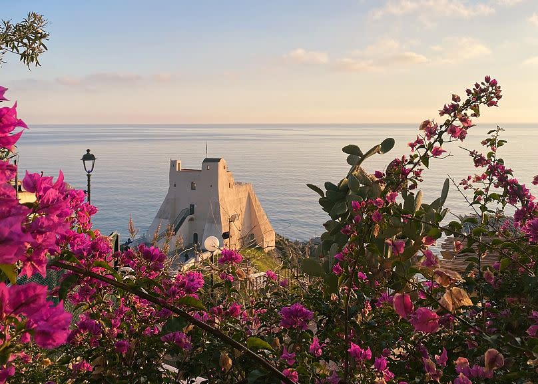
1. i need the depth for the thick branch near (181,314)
About 243.3 cm
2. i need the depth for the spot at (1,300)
About 210.9 cm
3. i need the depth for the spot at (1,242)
About 203.0 cm
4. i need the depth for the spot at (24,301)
About 212.2 cm
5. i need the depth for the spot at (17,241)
About 203.4 cm
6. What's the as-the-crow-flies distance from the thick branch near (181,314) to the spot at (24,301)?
About 53.5 cm
